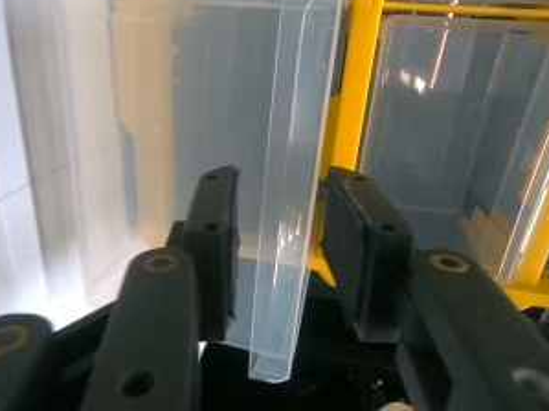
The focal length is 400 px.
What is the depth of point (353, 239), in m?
0.083
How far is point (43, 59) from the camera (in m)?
0.148
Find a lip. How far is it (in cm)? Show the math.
Position in the image: (292, 199)
Edge pixels: (264, 177), (317, 183)
Span in the image = sqrt((317 - 264)^2 + (183 - 177)^2) = 53 px
Actual span: about 1.3 cm
Distance = focal length * actual span / span in the image = 400 * 1.3 / 53 = 9.8 cm
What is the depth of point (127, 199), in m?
0.221
